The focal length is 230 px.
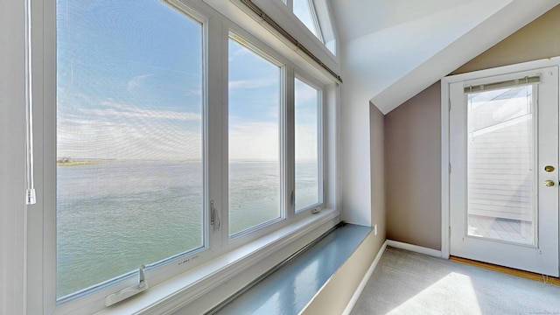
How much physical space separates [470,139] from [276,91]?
2338mm

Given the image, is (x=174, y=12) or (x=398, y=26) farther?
(x=398, y=26)

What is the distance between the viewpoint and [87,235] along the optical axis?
2.49 feet

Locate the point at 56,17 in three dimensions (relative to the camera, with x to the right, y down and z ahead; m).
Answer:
(-0.67, -0.42, 0.69)

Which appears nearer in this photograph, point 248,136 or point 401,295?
point 248,136

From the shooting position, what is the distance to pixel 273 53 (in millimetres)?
1579

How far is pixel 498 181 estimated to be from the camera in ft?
7.94

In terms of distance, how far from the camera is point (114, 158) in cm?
82

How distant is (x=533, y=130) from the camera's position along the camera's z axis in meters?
2.26

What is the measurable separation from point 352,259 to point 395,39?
2021 millimetres

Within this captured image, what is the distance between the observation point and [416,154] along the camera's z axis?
2.85m

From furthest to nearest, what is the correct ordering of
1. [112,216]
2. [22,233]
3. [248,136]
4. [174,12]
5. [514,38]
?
[514,38] → [248,136] → [174,12] → [112,216] → [22,233]

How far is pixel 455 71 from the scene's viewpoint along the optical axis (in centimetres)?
259

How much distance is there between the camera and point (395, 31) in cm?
220

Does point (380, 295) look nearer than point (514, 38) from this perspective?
Yes

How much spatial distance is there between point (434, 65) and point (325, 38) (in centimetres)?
110

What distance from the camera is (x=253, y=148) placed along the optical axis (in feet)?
4.80

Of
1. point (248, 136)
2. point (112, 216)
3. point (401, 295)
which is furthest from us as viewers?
point (401, 295)

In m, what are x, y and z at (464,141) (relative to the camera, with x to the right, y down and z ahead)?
(2.06, -0.18, 2.58)

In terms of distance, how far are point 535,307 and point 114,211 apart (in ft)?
9.49

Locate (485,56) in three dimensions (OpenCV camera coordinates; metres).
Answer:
(2.17, -1.07, 2.44)

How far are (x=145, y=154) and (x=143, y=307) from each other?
543 mm

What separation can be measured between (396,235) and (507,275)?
3.37 ft
